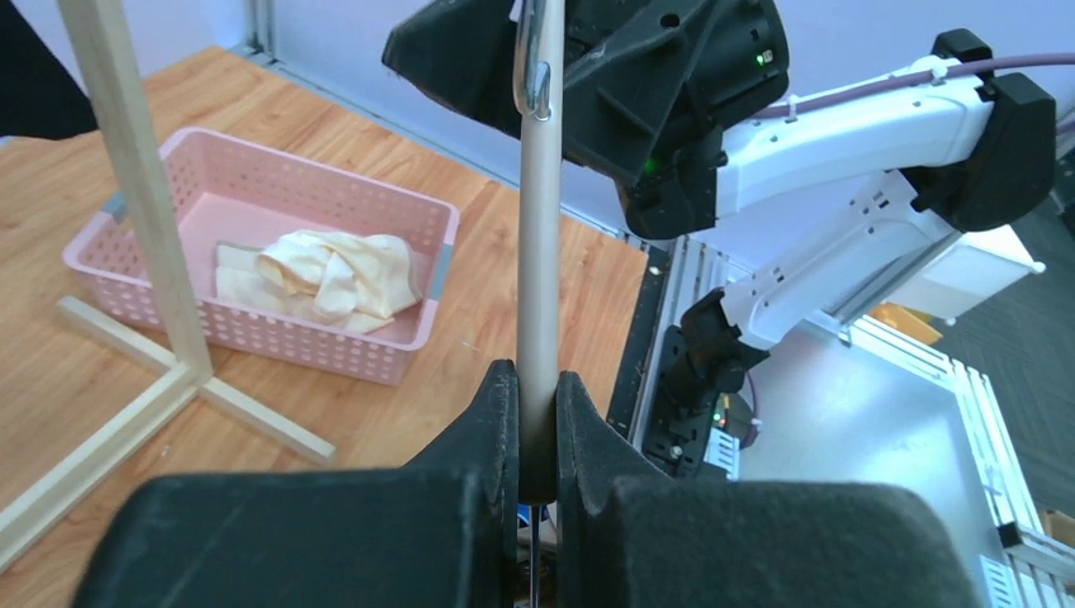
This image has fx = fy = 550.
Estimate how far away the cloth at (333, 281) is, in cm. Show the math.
Real size ≈ 20.0 cm
Opposite edges: (215, 273), (418, 287)
Size in the image = sqrt((418 - 215)^2 + (287 - 273)^2) = 203 px
Distance from the camera = focal length * real size / size in the image = 550 * 20.0 / 203 = 54.2 cm
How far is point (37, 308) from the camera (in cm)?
47.8
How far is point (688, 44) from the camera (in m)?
0.227
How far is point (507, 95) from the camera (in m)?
0.263
